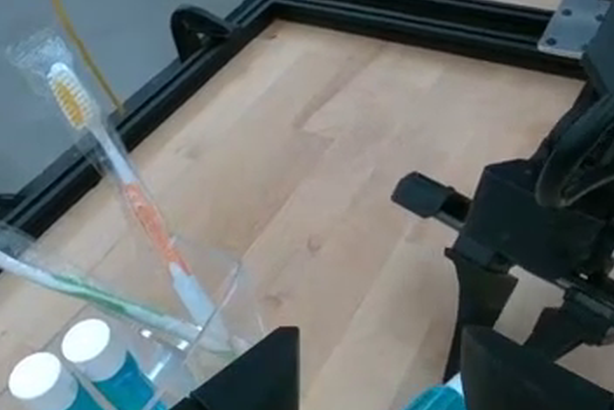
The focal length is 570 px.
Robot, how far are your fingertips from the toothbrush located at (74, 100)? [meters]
0.215m

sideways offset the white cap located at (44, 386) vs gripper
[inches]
5.1in to the left

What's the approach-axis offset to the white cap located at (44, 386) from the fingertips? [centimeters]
10.5cm

